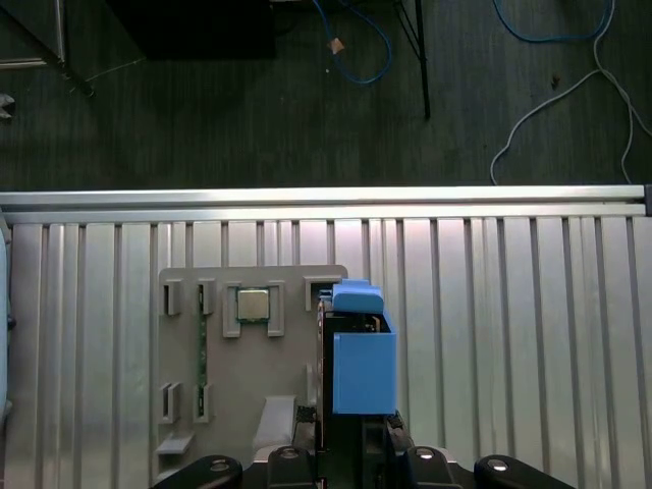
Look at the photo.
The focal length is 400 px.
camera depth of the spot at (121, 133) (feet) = 4
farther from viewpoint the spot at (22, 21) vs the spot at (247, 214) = spot at (22, 21)
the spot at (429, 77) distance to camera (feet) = 4
